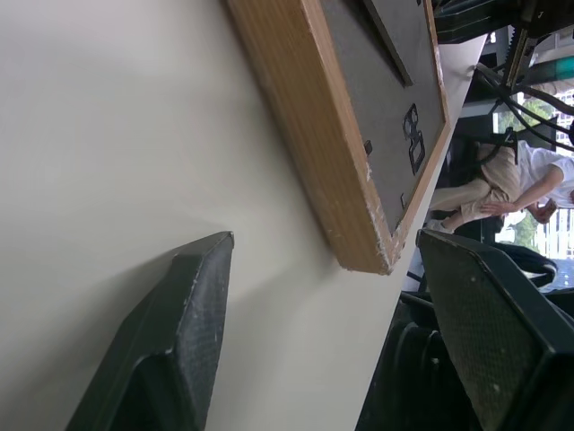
<question>What's the depth of the surface at <188, 115> in this frame? Measure in millimeters. Return JSON.</question>
<answer>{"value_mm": 93}</answer>
<question>is the surface at <385, 73> more distant from the lens than the surface at <206, 163>
Return JSON.</question>
<answer>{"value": true}</answer>
<question>What depth would a depth sensor at the camera report for the surface at <530, 294>? Measure in millimeters. Return JSON.</question>
<answer>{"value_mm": 64}</answer>
<question>From this vantage point, how far off is the surface at <168, 214>? Measure in millimeters. Return JSON.</question>
<answer>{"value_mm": 89}</answer>
<question>Is the surface at <236, 30> in front of the surface at <525, 293>, as seen from the camera? Return JSON.</question>
<answer>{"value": false}</answer>
<question>What's the straight distance from the surface at <530, 294> over to the surface at <188, 115>? Measure in millimeters. Return JSON.</question>
<answer>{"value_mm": 86}</answer>
